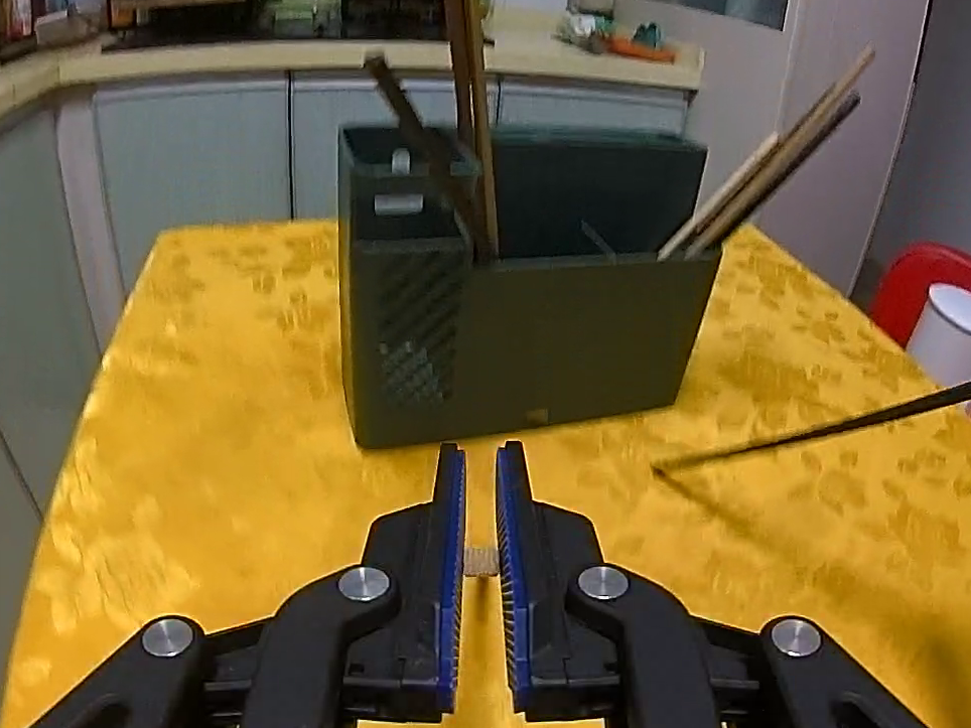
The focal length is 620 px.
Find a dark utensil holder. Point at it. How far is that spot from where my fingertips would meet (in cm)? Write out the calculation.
Where the fingertips would meet: pixel (470, 476), depth: about 13.1 cm
Dark utensil holder: pixel (575, 328), depth: about 33.3 cm
Ahead = object depth - fingertip depth = 33.3 - 13.1 = 20.2 cm
Right of the fingertips: about 5.6 cm
Down from the fingertips: about -2.7 cm
Distance = sqrt(ahead^2 + right^2 + down^2) = sqrt(20.2^2 + 5.6^2 + (-2.7)^2) = 21.1 cm
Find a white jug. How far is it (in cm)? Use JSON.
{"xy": [962, 337], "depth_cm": 60.4}
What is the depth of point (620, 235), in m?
0.363
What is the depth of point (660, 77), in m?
1.079
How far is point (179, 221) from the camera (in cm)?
106.3
